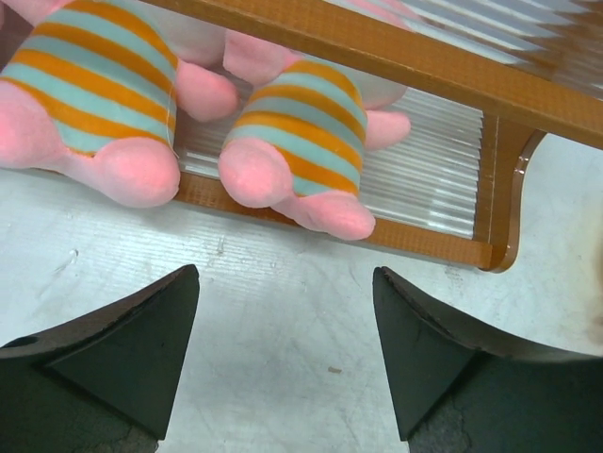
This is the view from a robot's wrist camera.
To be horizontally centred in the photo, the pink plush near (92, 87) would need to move right.
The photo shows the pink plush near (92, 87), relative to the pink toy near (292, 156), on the left.
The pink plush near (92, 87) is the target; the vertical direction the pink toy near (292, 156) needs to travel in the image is up.
